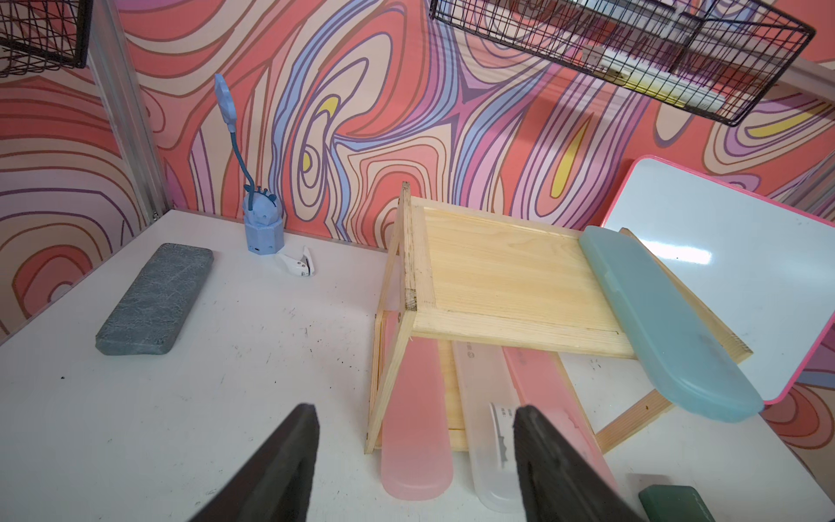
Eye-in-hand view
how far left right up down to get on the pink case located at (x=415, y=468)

left: 0.004 meters, then down: 0.228 meters

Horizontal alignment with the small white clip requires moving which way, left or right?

left

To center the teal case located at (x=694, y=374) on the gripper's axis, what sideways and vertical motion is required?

right: 0.198 meters, then down: 0.078 meters

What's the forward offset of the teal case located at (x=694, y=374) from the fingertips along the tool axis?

about 0.089 meters

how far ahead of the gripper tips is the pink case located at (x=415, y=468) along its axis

about 0.112 meters

